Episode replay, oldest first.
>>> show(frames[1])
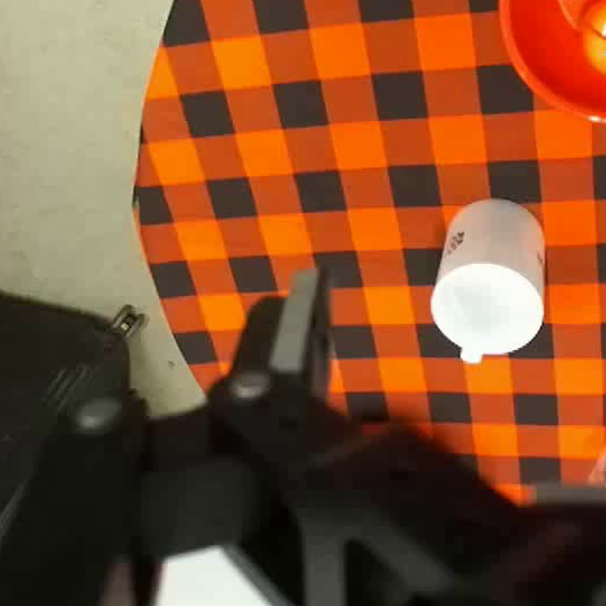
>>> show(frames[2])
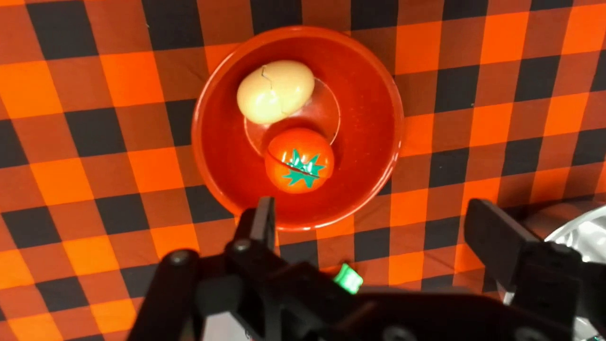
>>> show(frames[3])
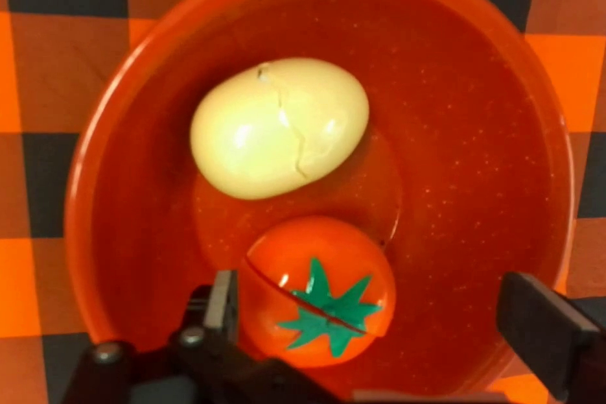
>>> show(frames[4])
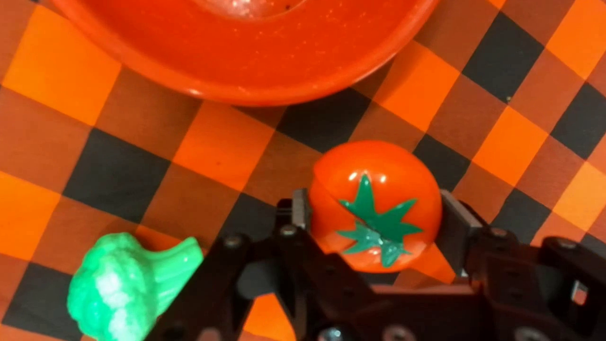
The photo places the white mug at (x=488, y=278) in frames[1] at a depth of 61.6 centimeters.
